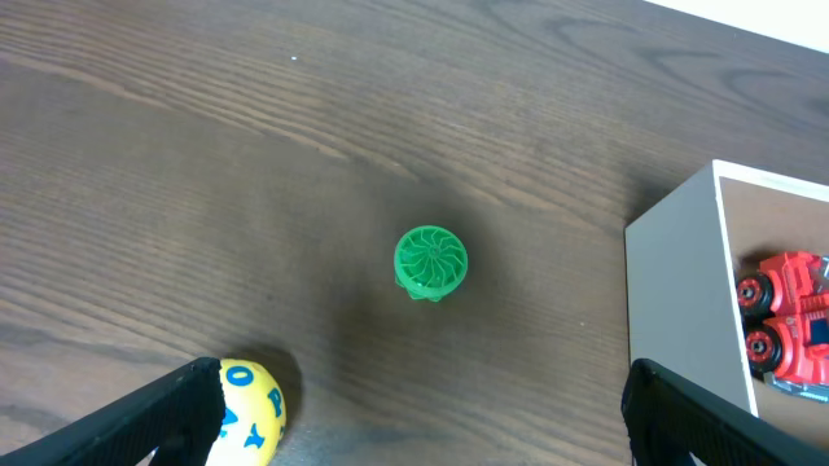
How far must the arm move sideways so the gripper is aligned with the yellow ball?
A) right: 3.2 inches
B) left: 3.2 inches
=> B)
Distance from the end of the fingers to the green round toy, please.
A) 17.2 inches
B) 25.5 inches
C) 11.7 inches
D) 7.9 inches
=> D)
Does pointing the jaws straight at the yellow ball require an upward or a downward shift in the gripper camera image?
A) up
B) down
=> B)
